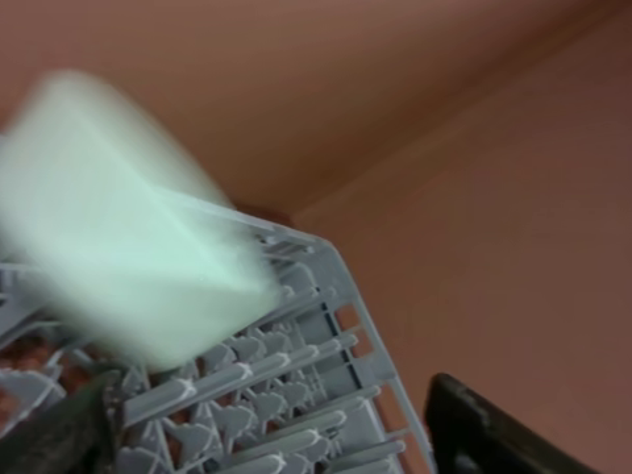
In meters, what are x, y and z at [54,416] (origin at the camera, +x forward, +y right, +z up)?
(0.065, -0.042, -0.029)

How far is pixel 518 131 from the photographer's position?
2.013ft

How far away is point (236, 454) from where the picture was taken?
0.306 m

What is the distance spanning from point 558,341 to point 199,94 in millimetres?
532

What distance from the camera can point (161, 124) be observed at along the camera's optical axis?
1.167ft

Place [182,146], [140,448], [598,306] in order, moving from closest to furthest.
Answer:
[140,448]
[182,146]
[598,306]

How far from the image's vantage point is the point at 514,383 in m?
0.593

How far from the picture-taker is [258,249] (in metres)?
0.408

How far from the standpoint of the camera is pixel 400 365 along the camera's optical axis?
652 mm

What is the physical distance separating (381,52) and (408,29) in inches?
1.23

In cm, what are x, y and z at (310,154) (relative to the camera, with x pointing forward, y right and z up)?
(55.4, -0.9, 10.6)

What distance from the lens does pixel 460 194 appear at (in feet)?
2.091

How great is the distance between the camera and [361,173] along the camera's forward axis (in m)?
0.682

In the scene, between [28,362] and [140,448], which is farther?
[140,448]

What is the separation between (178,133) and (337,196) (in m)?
0.363

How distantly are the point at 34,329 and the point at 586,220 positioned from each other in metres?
0.616

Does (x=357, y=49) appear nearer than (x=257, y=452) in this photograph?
No
